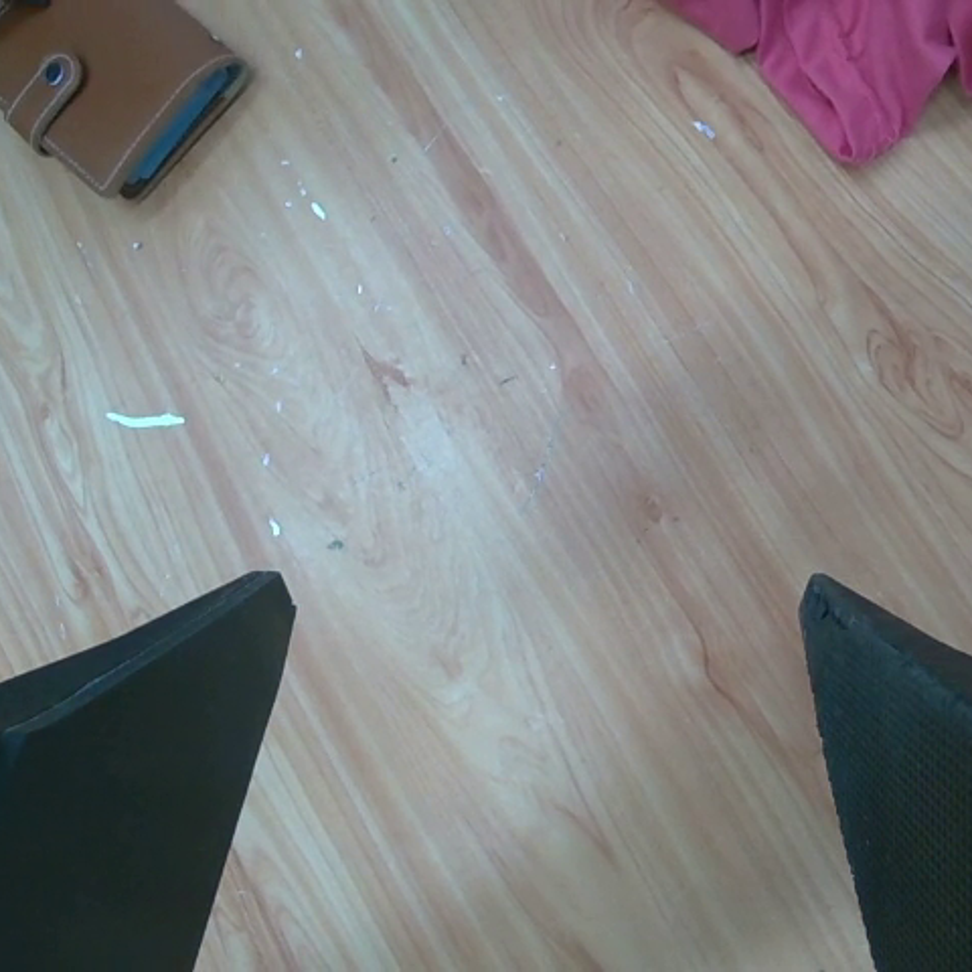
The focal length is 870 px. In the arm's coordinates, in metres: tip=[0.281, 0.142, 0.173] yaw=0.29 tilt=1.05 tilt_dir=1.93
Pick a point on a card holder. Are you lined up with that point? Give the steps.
Card holder: at (108, 75)
Going straight down, the gripper lands at: (603, 617)
Gap right in the picture ~ -0.198 m
Gap up in the picture ~ 0.215 m
Picture right, in the arm's axes = (cos(yaw), sin(yaw)) = (cos(0.29), sin(0.29)) = (0.958, 0.286)
Picture up, in the arm's axes = (-sin(yaw), cos(yaw)) = (-0.286, 0.958)
Move = gap right * picture right + gap up * picture up = -0.198 * (0.958, 0.286) + 0.215 * (-0.286, 0.958) = (-0.251, 0.149) m
Target = tip + move = (0.281, 0.142) + (-0.251, 0.149) = (0.030, 0.291) m
Length of the move = sqrt((-0.251)**2 + 0.149**2) = 0.292 m
Lined up (within 0.02 m)? 0.292 >= 0.02, so no
